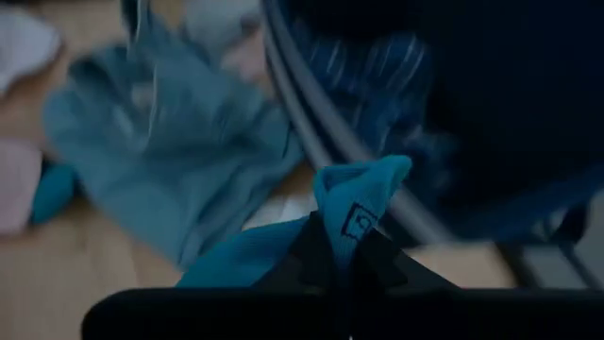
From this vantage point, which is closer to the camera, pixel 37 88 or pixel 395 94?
pixel 395 94

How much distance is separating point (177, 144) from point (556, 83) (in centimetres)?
42.7

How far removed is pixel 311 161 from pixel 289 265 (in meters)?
0.341

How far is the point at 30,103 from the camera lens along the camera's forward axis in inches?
17.43

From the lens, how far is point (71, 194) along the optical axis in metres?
0.389

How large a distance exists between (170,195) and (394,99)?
298mm

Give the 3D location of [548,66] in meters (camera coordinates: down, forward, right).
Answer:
(-0.117, 0.338, 0.273)

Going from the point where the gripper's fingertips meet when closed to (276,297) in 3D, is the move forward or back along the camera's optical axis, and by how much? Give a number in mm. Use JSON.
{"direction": "back", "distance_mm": 73}

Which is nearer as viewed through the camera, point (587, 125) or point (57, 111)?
point (587, 125)

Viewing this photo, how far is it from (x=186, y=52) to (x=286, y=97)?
133 mm

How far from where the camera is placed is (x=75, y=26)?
20.10 inches

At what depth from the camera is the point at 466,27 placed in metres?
0.397

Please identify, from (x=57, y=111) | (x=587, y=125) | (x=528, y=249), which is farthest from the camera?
(x=528, y=249)

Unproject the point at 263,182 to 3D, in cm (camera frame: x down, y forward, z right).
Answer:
(1.4, 39.7, -5.1)

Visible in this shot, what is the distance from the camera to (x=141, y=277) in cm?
38.1

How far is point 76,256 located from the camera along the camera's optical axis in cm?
37.7

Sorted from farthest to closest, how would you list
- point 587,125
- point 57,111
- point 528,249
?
point 528,249 > point 57,111 > point 587,125

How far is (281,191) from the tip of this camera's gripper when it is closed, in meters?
0.342

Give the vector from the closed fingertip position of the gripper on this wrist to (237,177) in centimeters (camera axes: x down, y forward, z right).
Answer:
(-1.2, 27.9, -9.4)

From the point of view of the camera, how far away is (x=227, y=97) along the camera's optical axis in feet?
1.216

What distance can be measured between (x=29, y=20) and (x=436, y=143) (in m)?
0.639

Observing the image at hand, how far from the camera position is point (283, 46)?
33.0 cm

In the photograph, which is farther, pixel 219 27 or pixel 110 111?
pixel 219 27

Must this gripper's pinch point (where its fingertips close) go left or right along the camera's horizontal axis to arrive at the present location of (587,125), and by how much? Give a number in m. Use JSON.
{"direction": "right", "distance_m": 0.287}

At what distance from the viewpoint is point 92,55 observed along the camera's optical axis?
33.4cm

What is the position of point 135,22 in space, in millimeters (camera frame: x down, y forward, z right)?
(-165, 336, -185)

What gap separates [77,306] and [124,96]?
253 millimetres
